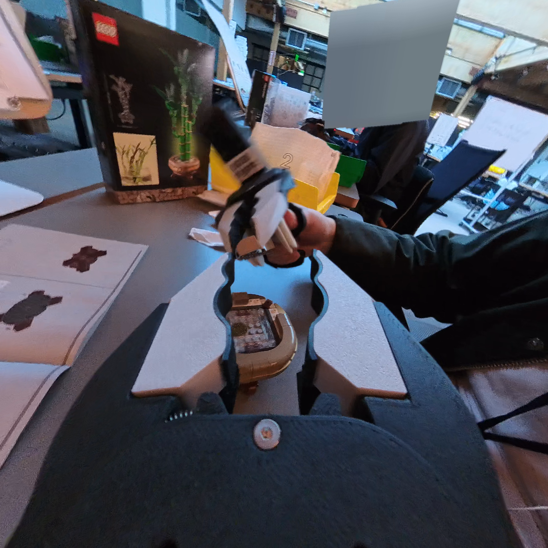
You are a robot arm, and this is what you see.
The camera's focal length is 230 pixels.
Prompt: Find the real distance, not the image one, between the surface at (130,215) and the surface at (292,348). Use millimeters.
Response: about 377 mm

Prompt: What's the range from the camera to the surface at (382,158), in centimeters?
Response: about 93.7 cm

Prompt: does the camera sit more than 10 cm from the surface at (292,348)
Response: yes

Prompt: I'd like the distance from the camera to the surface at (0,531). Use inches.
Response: about 5.2 in

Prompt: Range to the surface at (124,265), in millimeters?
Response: about 314 mm

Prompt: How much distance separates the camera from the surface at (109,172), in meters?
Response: about 0.399 m

